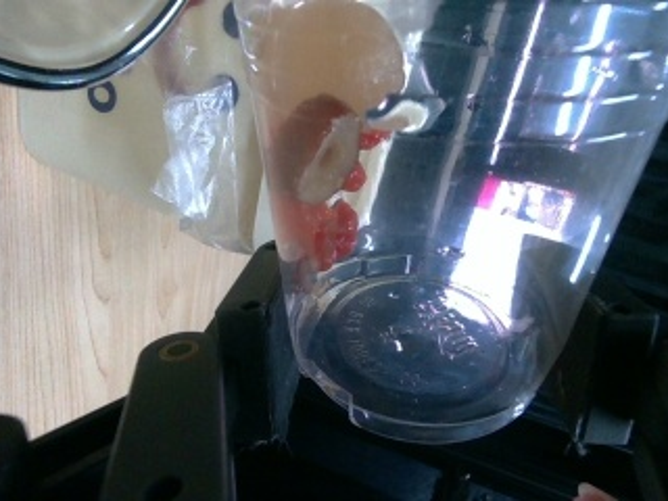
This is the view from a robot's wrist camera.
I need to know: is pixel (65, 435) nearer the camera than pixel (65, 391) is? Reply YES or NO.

YES

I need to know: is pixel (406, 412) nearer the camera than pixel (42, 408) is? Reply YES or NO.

YES

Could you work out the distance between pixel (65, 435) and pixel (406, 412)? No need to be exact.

51 mm

